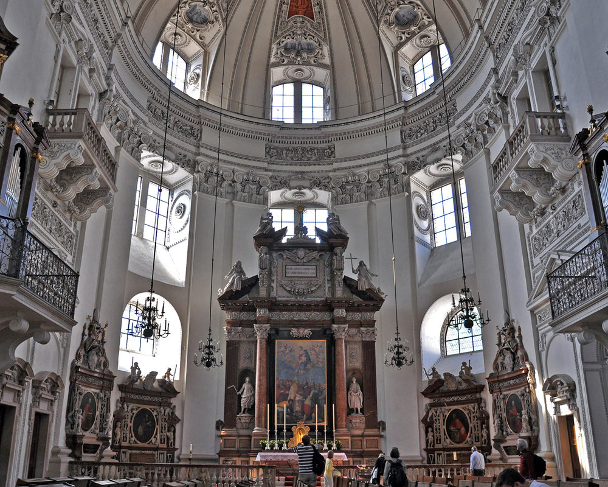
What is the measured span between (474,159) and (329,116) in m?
7.26

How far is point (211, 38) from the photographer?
73.9ft

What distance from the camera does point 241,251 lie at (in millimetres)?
20391

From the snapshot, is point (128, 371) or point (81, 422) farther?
point (128, 371)

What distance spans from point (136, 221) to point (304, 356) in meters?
7.24

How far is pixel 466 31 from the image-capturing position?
63.3 feet

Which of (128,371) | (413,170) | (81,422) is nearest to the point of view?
(81,422)

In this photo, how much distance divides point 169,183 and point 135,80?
4.02m

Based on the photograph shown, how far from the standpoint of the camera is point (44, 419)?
12820 millimetres

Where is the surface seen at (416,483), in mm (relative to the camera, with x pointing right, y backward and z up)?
(1435, -7484, -3051)

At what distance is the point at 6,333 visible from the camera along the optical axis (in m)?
9.21

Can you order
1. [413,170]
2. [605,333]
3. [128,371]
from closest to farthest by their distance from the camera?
1. [605,333]
2. [128,371]
3. [413,170]

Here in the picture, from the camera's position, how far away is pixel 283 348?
58.6 ft

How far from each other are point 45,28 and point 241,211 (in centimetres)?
960

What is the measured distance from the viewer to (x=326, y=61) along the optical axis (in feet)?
77.7

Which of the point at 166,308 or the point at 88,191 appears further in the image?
the point at 166,308

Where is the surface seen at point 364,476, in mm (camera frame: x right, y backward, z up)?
(1344, -13070, -5180)

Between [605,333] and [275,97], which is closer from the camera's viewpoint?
[605,333]

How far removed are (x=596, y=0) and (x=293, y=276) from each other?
11.2 meters

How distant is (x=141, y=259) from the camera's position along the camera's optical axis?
738 inches

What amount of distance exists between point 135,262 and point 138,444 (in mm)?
5440

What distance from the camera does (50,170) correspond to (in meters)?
12.2

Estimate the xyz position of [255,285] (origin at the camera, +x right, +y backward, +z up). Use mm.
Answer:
(-1556, -18703, -1343)
